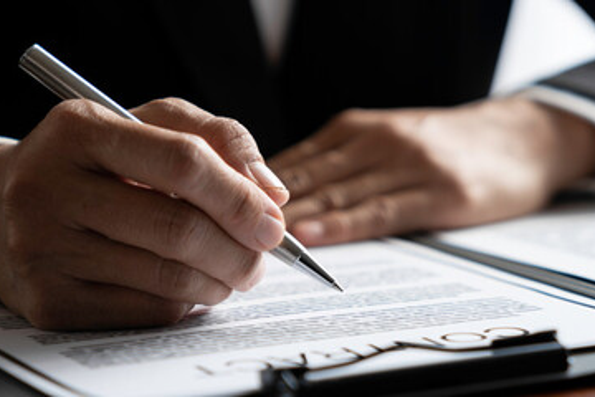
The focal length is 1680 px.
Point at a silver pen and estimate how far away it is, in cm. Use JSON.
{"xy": [86, 91], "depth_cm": 55.2}
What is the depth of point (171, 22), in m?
0.786
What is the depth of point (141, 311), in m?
0.540
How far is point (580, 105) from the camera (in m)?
0.807
